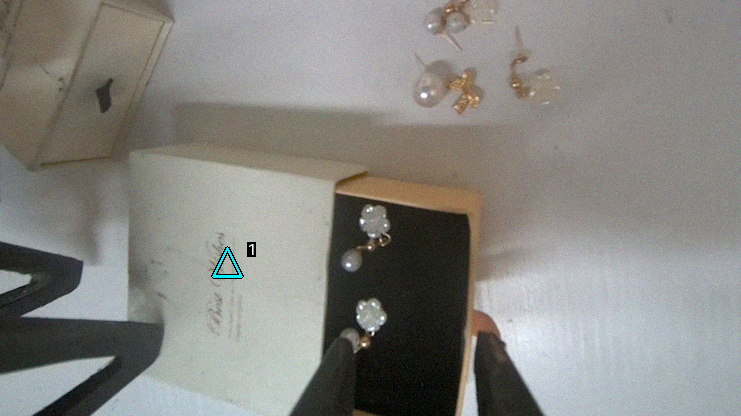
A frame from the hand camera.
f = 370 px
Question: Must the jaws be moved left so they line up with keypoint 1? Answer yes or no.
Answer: yes

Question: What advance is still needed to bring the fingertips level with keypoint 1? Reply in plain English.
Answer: 48 mm forward.

